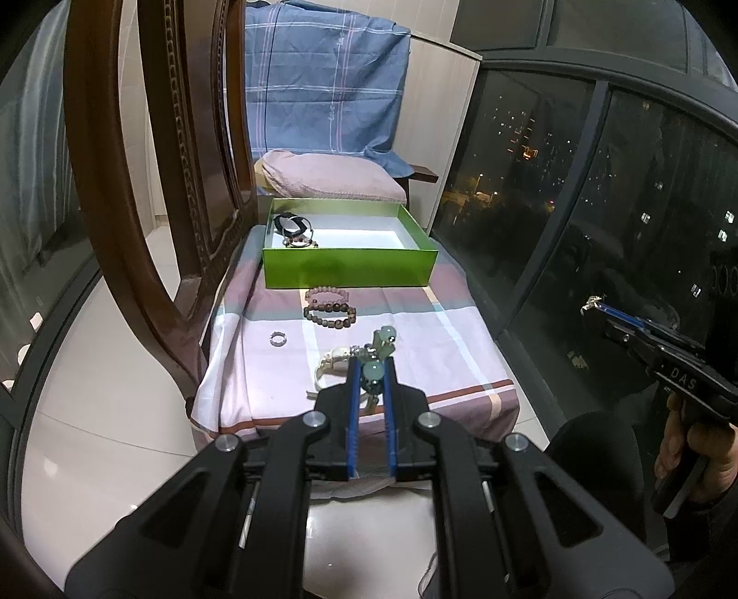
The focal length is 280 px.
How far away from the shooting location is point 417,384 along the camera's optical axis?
1.084ft

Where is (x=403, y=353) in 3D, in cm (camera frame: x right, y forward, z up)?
(4.6, 36.6, -8.1)

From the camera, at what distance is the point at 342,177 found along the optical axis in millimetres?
671

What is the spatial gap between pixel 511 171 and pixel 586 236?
18.33 inches

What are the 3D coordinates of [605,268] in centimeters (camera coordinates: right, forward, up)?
(68.1, 60.1, 6.8)

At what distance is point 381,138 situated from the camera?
3.735 feet

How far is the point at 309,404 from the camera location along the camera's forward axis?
28.5 centimetres

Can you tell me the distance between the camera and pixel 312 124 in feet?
3.409

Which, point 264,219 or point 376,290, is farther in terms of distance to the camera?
point 264,219

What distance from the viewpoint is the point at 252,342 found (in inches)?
13.16

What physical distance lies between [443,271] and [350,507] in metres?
0.565

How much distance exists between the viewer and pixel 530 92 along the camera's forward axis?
2.562 ft

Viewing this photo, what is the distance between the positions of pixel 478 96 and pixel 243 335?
1.460 meters

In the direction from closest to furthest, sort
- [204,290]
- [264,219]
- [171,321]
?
[171,321] < [204,290] < [264,219]

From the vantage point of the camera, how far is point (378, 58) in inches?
35.54

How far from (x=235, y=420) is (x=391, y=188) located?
2.038ft

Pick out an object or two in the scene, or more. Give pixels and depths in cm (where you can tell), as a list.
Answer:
- green box (350, 272): 43.7 cm
- green bead bracelet (375, 368)

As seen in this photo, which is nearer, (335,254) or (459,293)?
(335,254)
